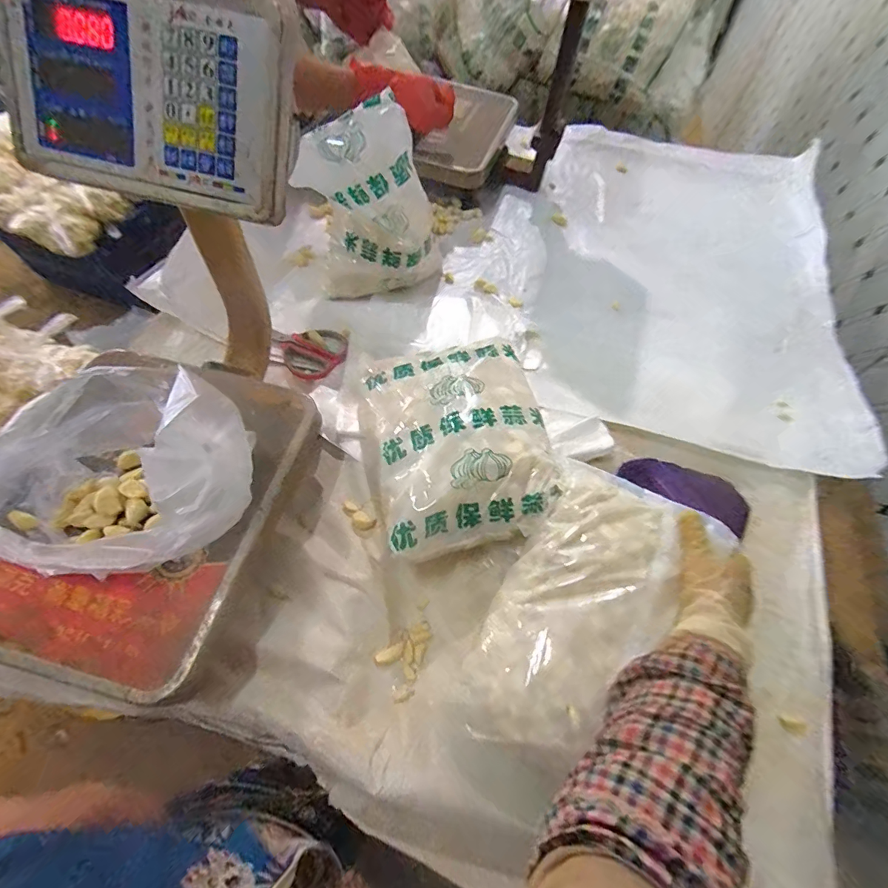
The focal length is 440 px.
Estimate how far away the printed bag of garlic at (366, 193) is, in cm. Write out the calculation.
Edges: (342, 115), (396, 291)
Real size ≈ 27.1 cm
Size in the image = √((396 - 342)² + (291 - 115)²) = 184 px
Depth = focal length × real size / size in the image = 440 × 27.1 / 184 = 64.8 cm
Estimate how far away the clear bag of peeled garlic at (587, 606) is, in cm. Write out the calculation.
Edges: (643, 488), (511, 744)
Real size ≈ 28.8 cm
Size in the image = √((643 - 511)² + (744 - 488)²) = 288 px
Depth = focal length × real size / size in the image = 440 × 28.8 / 288 = 44.0 cm
